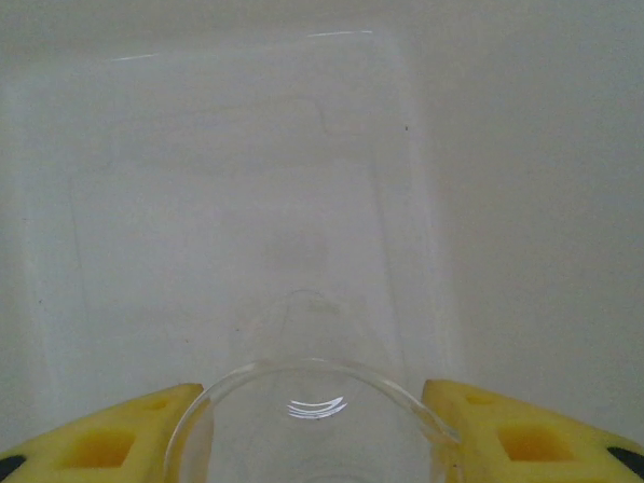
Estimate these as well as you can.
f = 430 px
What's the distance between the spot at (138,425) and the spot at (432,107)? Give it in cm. 17.9
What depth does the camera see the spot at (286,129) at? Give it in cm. 19.1
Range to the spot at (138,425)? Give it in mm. 70
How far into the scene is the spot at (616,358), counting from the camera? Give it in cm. 20.3
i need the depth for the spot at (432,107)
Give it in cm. 19.8
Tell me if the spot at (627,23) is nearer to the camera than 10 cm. no
